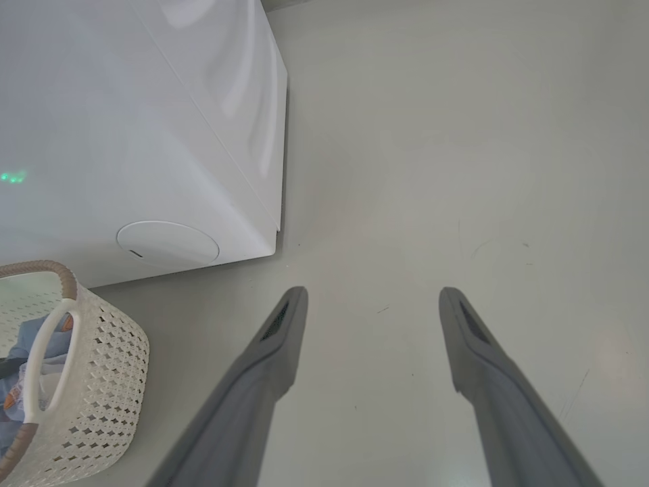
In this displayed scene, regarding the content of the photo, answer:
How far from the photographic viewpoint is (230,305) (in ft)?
1.464

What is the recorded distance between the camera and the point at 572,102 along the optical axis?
1.510 feet

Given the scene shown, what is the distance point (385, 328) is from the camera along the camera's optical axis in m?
0.373

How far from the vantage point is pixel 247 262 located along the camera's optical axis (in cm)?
47.3

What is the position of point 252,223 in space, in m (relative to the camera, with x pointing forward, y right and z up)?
(0.388, -0.080, 0.022)

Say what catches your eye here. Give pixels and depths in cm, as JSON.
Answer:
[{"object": "white basket handle", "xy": [37, 366], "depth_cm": 28.6}, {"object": "white washing machine", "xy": [98, 135], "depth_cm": 27.2}]

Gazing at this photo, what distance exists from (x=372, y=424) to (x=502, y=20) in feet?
2.406

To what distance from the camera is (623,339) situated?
29.7 centimetres

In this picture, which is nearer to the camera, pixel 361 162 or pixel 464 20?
pixel 361 162

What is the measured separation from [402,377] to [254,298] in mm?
208

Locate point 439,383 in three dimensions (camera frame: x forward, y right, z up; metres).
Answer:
(0.329, 0.116, -0.142)

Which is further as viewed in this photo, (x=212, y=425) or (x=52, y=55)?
(x=52, y=55)

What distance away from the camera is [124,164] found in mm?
300

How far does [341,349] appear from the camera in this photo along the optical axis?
37.5 centimetres

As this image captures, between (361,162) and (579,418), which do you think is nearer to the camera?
(579,418)

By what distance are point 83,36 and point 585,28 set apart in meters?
0.740

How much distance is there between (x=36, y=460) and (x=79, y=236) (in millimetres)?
218

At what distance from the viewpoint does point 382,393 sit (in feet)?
1.115
